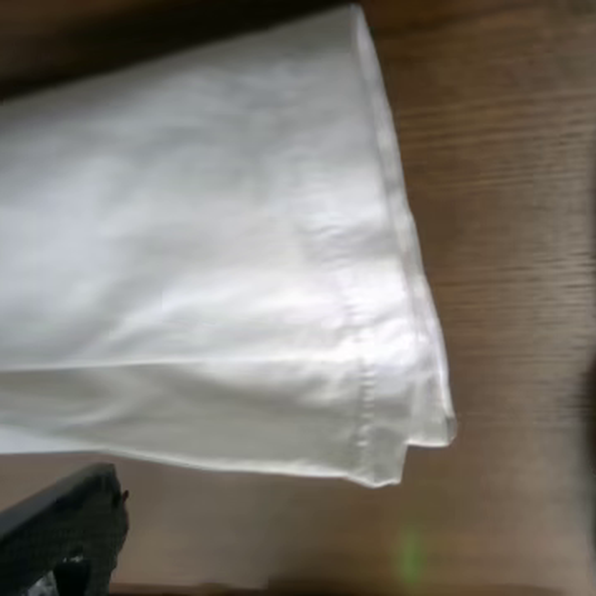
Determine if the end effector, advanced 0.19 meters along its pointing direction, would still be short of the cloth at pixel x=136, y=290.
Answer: No
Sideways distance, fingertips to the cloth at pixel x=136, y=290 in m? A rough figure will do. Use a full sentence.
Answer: Measured sideways from the fingers, the position of the cloth at pixel x=136, y=290 is 0.08 meters left.
